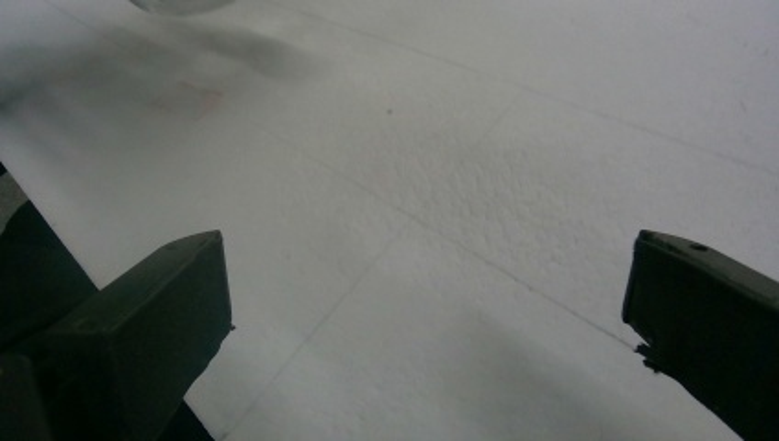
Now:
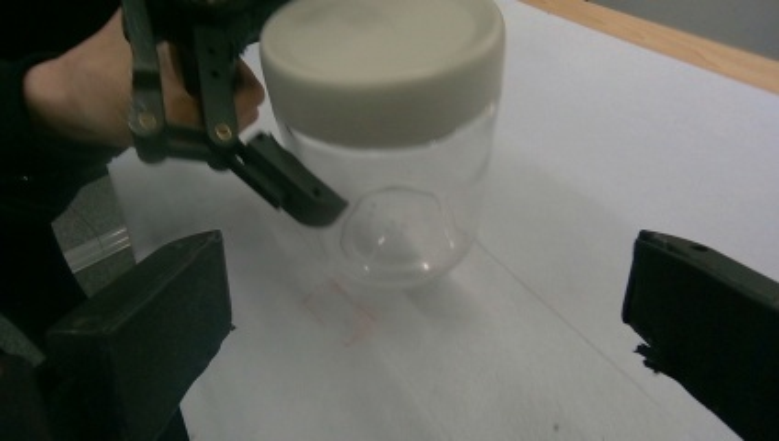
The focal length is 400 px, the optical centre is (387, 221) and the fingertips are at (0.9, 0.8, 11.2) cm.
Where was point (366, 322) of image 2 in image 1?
[214, 98]
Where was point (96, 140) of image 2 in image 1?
out of view
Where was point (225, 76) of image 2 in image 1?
out of view
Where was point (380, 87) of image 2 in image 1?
out of view
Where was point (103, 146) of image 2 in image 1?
out of view
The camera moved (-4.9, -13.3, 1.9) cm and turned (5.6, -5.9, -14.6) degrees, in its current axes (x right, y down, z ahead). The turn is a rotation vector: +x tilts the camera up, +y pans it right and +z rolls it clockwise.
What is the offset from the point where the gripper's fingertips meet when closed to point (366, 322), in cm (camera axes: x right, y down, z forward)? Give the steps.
Same point in image 1: (214, 98)
Lens distortion: small
With the camera's turn undone = (214, 98) rotated by (-5.6, 5.9, 14.6) degrees = (294, 111)
Parallax in y = 111 - 322 = -211 px
Pixels from centre = 111 - 221 = -110 px
Depth = (focal length · move down - pixels from centre · move ahead) / parallax = (400 · (-13.3) - (-110) · 1.9) / (-211) = (-5320 - (-209)) / (-211) = -5111 / (-211) = 24.2 cm
Right of the camera = (x - centre x) · depth / focal length = (366 - 387) · 24.2 / 400 = -1.3 cm
Down from the camera = (y - centre y) · depth / focal length = (322 - 221) · 24.2 / 400 = 6.1 cm
From the fingertips = (right, down, depth) - fingertips = (-1.3, 6.1, 24.2) - (0.9, 0.8, 11.2) = (-2.2, 5.3, 13.0) cm
Would the fingertips close on that exact spot? no
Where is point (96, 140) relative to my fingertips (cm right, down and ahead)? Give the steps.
Same point in image 1: out of view, so can't triangulate
Depth by eye ≈ 21.6 cm
Right of the camera ≈ -15.9 cm
Down from the camera ≈ -4.4 cm
From the fingertips = (right, down, depth) - fingertips = (-15.9, -4.4, 21.6) - (0.9, 0.8, 11.2) = (-16.8, -5.2, 10.4) cm
Would the fingertips close on that exact spot? no
